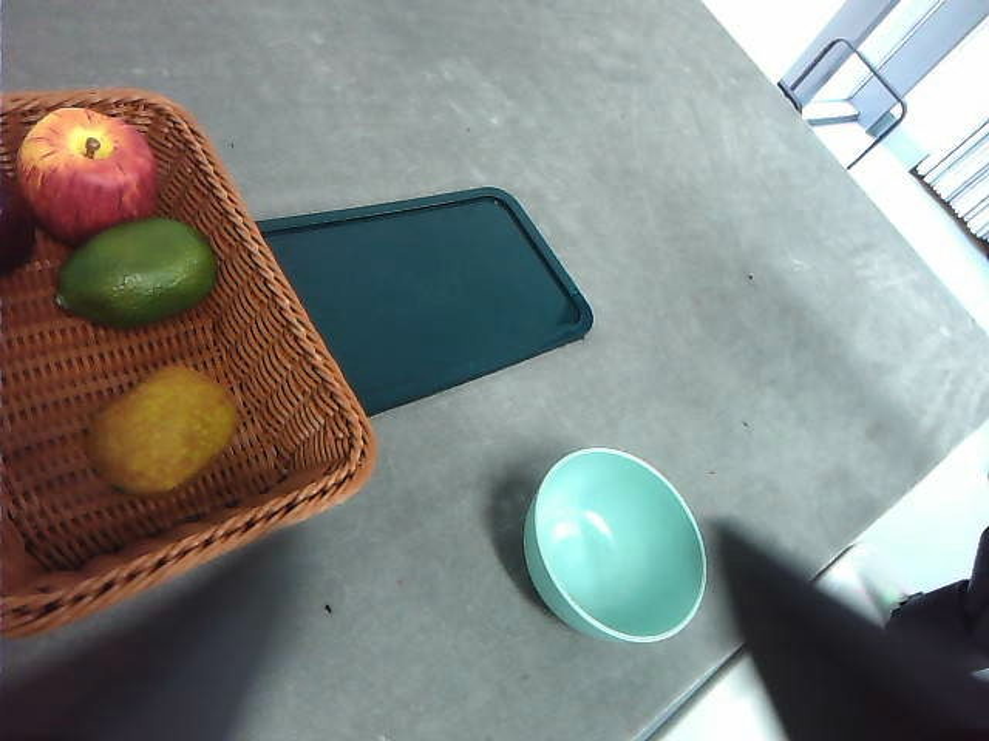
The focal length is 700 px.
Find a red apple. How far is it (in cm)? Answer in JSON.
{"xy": [84, 161], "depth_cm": 37.7}
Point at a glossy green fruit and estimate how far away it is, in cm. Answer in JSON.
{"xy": [142, 270], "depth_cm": 38.0}
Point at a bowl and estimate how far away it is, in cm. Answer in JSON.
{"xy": [615, 562], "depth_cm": 47.3}
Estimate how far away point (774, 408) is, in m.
0.643
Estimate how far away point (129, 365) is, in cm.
40.1
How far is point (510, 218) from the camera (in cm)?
62.3
